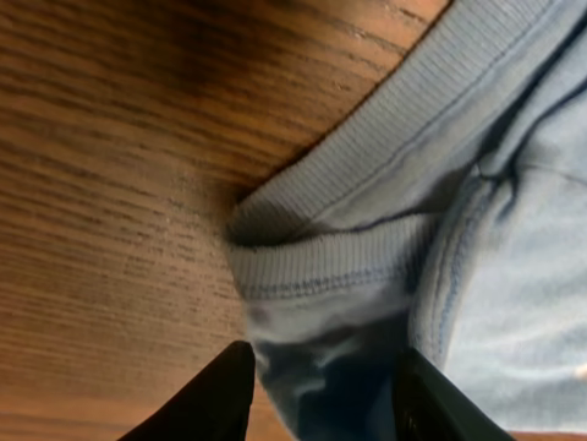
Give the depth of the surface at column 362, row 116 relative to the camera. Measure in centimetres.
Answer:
8.0
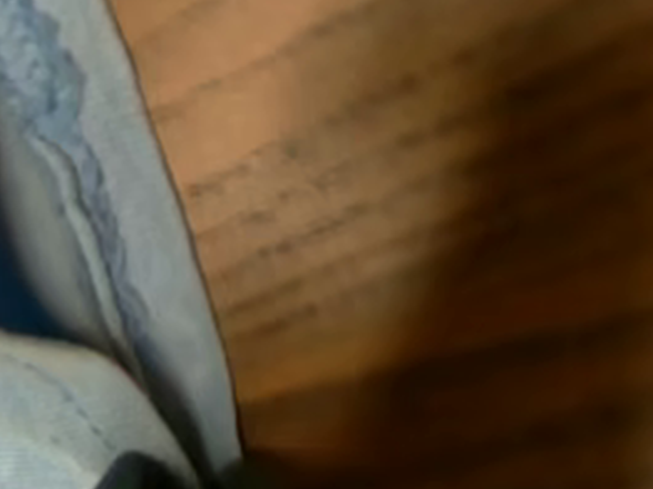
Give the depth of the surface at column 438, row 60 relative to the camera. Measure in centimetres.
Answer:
8.6
